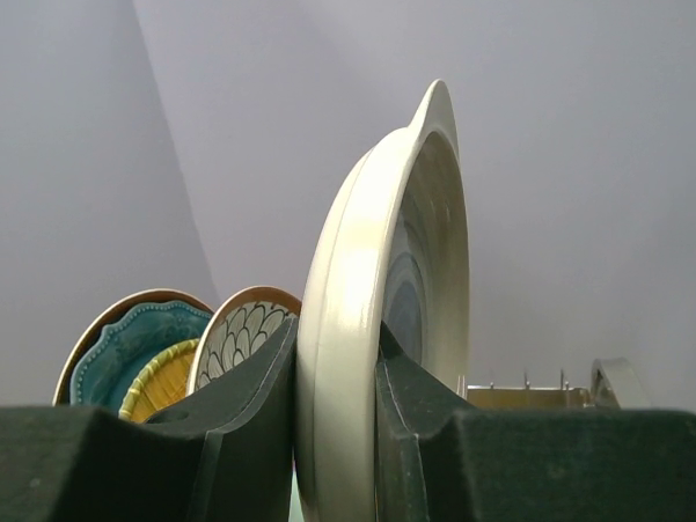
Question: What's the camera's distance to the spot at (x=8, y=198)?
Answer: 525 millimetres

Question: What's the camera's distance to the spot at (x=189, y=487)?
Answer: 51 millimetres

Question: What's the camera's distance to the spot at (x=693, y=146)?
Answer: 386 millimetres

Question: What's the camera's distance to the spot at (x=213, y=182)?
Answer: 679 millimetres

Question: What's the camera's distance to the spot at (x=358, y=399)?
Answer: 100 millimetres

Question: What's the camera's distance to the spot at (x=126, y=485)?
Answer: 41 millimetres

